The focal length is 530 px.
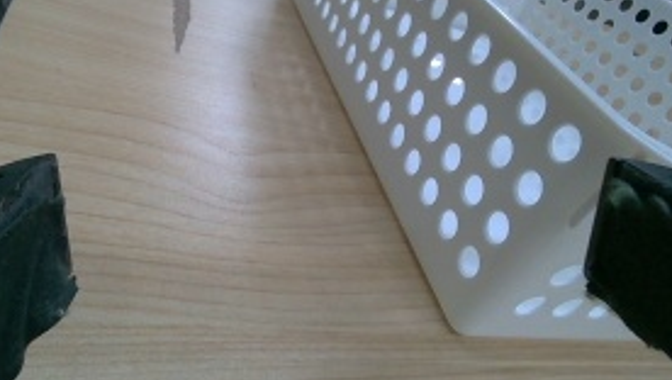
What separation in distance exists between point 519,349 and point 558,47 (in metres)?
0.272

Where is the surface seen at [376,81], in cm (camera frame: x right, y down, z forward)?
(1.6, -4.6, 22.6)

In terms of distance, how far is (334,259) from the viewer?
17.8 cm

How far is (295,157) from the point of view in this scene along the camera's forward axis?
21.0 centimetres

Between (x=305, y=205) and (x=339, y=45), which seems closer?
(x=305, y=205)

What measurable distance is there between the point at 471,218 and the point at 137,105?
0.125m

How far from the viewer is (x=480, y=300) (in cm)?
16.5

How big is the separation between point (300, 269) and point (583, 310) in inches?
3.48

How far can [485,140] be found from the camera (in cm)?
16.6

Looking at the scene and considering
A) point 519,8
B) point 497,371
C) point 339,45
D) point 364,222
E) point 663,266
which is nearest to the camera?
point 663,266

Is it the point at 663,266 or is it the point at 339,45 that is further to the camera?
the point at 339,45

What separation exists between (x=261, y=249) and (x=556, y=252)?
0.274 ft

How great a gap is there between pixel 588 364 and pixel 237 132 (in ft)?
0.488

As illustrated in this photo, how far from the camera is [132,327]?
0.130 m

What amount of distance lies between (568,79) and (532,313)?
0.072 m

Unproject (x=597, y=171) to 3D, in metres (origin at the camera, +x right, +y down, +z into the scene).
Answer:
(0.060, -0.004, 0.131)

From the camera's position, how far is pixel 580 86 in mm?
138

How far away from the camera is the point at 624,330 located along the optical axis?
0.196 metres

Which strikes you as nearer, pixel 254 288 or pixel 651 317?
pixel 651 317

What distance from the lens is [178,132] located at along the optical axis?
19.1 cm

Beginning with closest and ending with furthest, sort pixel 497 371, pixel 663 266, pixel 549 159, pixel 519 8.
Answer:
1. pixel 663 266
2. pixel 549 159
3. pixel 497 371
4. pixel 519 8

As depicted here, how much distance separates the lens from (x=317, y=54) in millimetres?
281

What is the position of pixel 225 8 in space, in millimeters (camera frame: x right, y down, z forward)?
(-62, -101, 284)
